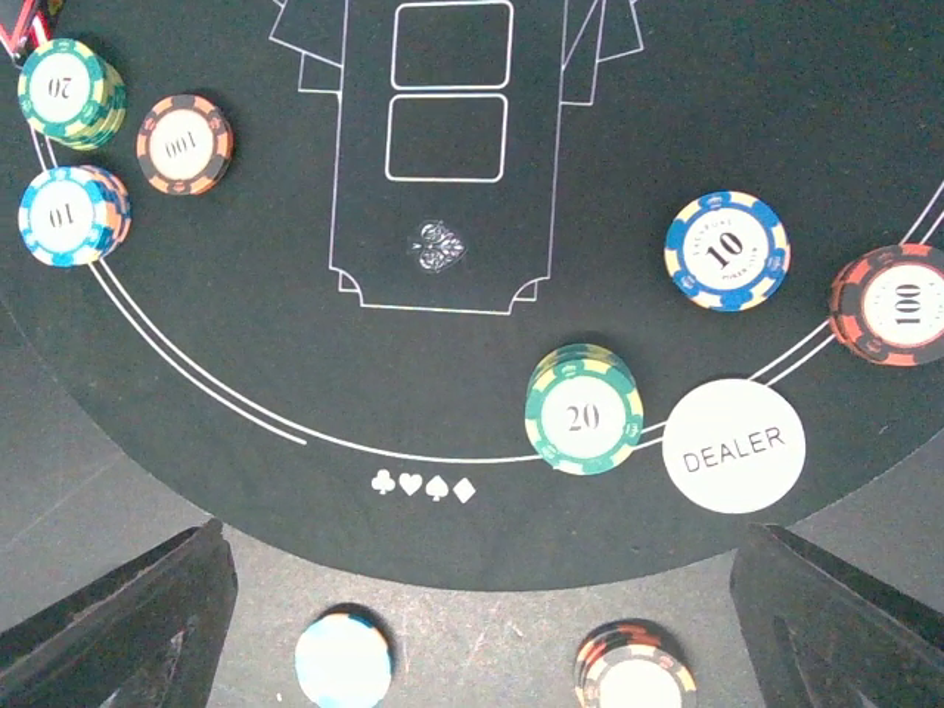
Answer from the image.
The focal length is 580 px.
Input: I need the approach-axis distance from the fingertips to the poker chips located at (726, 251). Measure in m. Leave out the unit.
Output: 0.124
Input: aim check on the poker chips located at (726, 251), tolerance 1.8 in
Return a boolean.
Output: false
